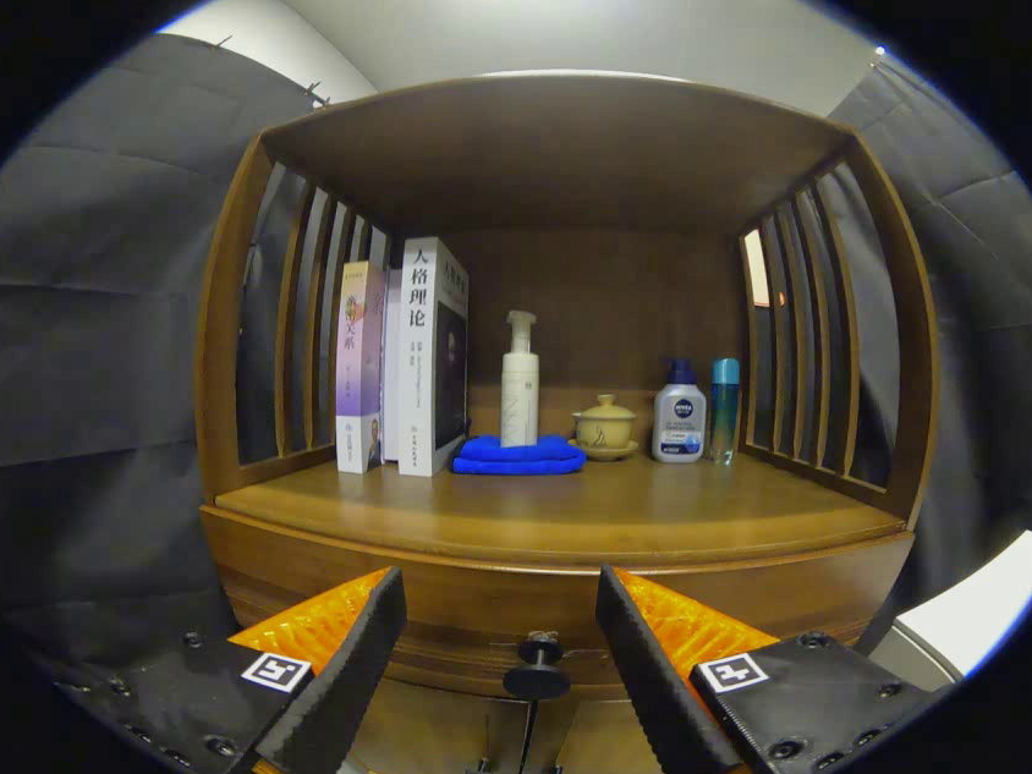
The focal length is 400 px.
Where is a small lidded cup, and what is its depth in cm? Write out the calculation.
Position in the image: (605, 427)
Edge pixels: (575, 428), (635, 426)
Span in the image = sqrt((635 - 575)^2 + (428 - 426)^2) = 60 px
Physical span: about 7.0 cm
Depth = focal length * physical span / span in the image = 400 * 7.0 / 60 = 46.7 cm
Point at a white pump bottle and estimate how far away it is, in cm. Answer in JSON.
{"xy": [520, 382], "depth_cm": 44.6}
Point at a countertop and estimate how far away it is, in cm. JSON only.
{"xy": [563, 504], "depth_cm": 30.1}
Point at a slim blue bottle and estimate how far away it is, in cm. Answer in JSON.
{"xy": [724, 410], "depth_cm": 43.3}
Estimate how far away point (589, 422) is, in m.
0.454
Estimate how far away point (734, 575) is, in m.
0.187
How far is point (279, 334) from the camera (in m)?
0.339
